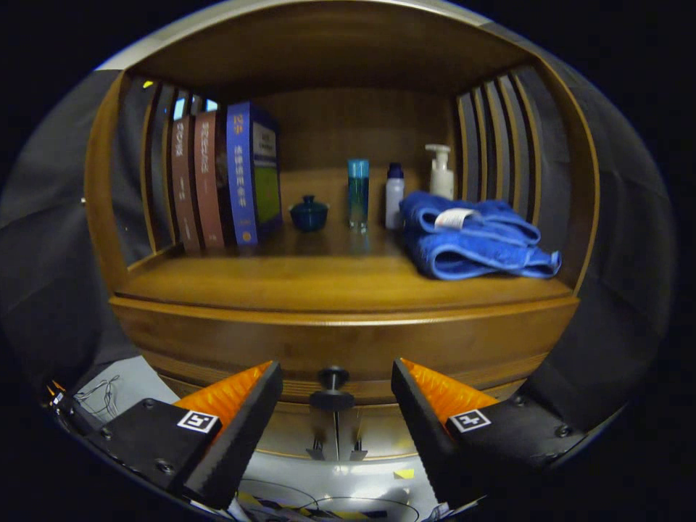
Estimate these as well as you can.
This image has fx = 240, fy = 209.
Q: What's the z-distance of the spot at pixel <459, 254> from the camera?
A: Roughly 226 millimeters.
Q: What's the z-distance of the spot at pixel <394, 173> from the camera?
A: Roughly 393 millimeters.
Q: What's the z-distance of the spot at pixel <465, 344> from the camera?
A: Roughly 171 millimeters.
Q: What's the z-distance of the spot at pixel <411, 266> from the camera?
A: Roughly 256 millimeters.
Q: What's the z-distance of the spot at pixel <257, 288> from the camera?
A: Roughly 211 millimeters.
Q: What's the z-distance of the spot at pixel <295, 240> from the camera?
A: Roughly 370 millimeters.
